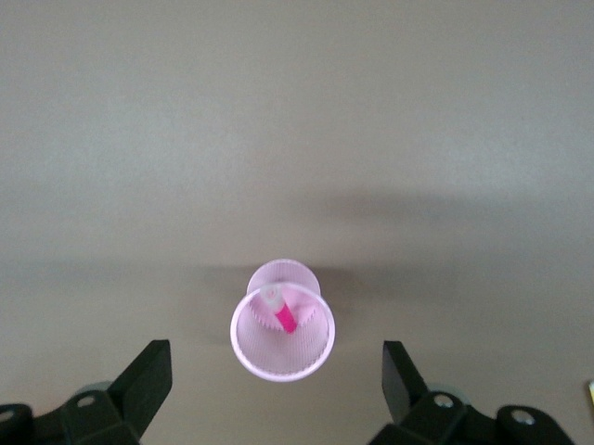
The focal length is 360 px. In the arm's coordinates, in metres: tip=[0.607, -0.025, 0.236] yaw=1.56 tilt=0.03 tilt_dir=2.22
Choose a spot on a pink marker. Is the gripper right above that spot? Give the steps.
Pink marker: at (271, 292)
Where the gripper would land: (285, 279)
Error right in the image ≈ -0.011 m
Error up in the image ≈ 0.000 m
Image right, in the arm's axes = (cos(yaw), sin(yaw)) = (cos(1.56), sin(1.56)) = (0.011, 1.000)
Image up, in the arm's axes = (-sin(yaw), cos(yaw)) = (-1.000, 0.011)
Move = error right × image right + error up × image up = -0.011 × (0.011, 1.000) + 0.000 × (-1.000, 0.011) = (0.000, -0.011) m
New position = tip + move = (0.607, -0.025) + (0.000, -0.011) = (0.607, -0.036) m
Distance to move = √(0.000² + (-0.011)²) = 0.011 m
Lined up (within 0.02 m)? 0.011 < 0.02, so yes
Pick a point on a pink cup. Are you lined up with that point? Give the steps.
Pink cup: at (275, 354)
Where the gripper would land: (285, 279)
Error right in the image ≈ -0.012 m
Error up in the image ≈ -0.076 m
Image right, in the arm's axes = (cos(yaw), sin(yaw)) = (cos(1.56), sin(1.56)) = (0.011, 1.000)
Image up, in the arm's axes = (-sin(yaw), cos(yaw)) = (-1.000, 0.011)
Move = error right × image right + error up × image up = -0.012 × (0.011, 1.000) + (-0.076) × (-1.000, 0.011) = (0.076, -0.013) m
New position = tip + move = (0.607, -0.025) + (0.076, -0.013) = (0.683, -0.038) m
Distance to move = √(0.076² + (-0.013)²) = 0.077 m
Lined up (within 0.02 m)? 0.077 ≥ 0.02, so no
